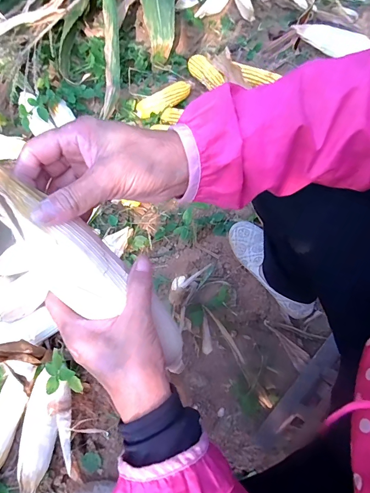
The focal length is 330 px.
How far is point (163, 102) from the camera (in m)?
0.854
